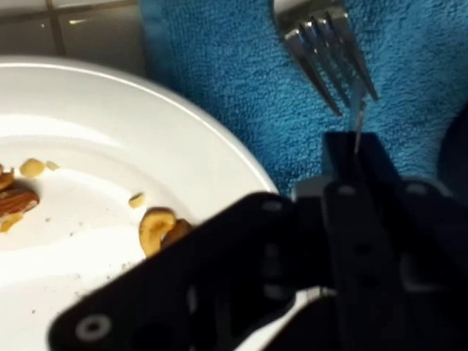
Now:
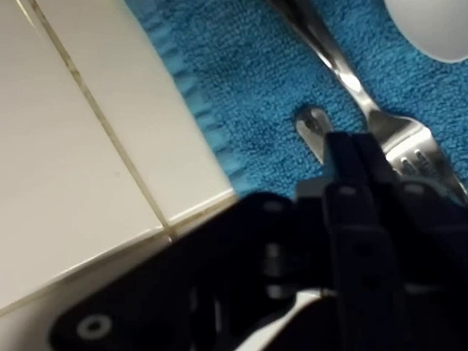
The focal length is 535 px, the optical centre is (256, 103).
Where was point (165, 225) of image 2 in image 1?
[49, 5]
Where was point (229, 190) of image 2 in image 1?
out of view
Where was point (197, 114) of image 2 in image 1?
out of view
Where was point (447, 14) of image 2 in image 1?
out of view
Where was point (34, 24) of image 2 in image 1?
out of view
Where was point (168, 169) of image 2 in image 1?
out of view
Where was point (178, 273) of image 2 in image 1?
on the gripper
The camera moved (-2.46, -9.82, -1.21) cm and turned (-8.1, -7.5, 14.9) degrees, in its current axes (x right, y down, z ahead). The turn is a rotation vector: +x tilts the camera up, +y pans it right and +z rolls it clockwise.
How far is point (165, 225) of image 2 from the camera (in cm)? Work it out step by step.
In image 1: (49, 5)
Lens distortion: small
Corrected for the turn = (49, 5) rotated by (8.1, 7.5, -14.9) degrees = (93, -21)
Parallax in y = -21 - 225 = -246 px
Pixels from centre = -21 - 103 = -124 px
Depth = (focal length × move down - pixels from centre × move ahead) / parallax = (535 × (-9.82) - (-124) × (-1.21)) / (-246) = (-5253.7 - 150.04) / (-246) = -5403.74 / (-246) = 22.0 cm
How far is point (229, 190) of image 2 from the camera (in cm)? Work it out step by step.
In image 1: out of view, so can't triangulate
Estimated depth ≈ 21.8 cm
